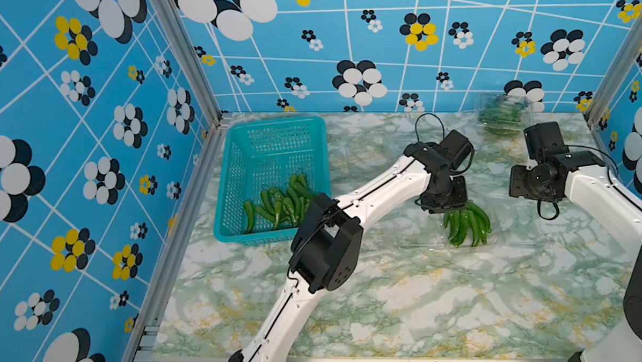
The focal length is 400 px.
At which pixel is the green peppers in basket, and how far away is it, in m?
(286, 205), 0.969 m
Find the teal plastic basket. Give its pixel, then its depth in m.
(270, 166), 1.112 m
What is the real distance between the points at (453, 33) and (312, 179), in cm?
54.8
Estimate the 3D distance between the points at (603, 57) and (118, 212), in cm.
126.8
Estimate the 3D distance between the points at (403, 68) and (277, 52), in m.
0.358
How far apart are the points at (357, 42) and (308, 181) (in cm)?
39.7
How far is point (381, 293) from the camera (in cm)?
88.9
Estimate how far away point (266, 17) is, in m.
1.018
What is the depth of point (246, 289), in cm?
88.8
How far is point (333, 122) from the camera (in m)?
1.207
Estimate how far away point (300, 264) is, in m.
0.614
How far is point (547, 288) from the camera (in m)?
0.887
